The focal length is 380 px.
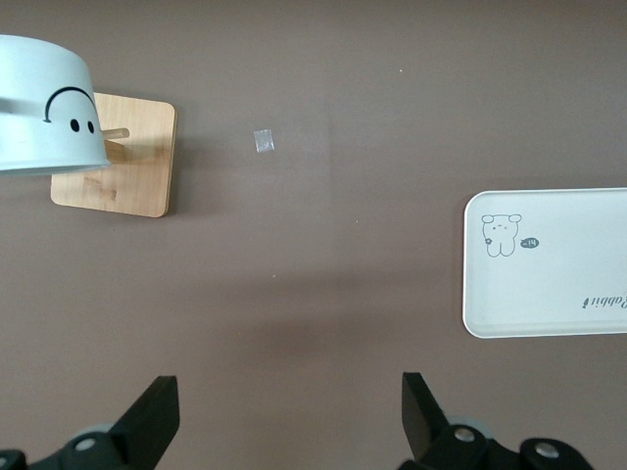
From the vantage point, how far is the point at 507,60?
0.532 meters

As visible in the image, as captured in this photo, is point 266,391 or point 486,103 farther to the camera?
point 266,391

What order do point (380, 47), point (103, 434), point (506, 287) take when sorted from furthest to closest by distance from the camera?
point (506, 287) > point (380, 47) > point (103, 434)

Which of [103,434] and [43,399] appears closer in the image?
[103,434]

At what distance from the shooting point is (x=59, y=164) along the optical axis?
0.269m

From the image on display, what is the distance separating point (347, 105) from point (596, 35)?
363mm

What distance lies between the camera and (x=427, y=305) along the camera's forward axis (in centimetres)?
56.6

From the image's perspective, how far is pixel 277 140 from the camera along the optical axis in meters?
0.537

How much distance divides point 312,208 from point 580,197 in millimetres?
394

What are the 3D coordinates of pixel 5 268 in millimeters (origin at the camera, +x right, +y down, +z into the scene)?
(-452, 43, 546)

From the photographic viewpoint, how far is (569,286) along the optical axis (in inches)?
22.29

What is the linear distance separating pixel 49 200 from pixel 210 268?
24.8cm

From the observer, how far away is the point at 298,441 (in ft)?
1.915

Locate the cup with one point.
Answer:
(45, 108)

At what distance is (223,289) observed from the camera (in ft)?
1.826

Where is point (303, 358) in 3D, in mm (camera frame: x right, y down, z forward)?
(-20, 180, 570)

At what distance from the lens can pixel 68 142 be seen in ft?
0.892

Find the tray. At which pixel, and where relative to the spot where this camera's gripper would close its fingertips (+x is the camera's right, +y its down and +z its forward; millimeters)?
[549, 264], offset (357, -24, 398)

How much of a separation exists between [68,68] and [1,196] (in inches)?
14.95
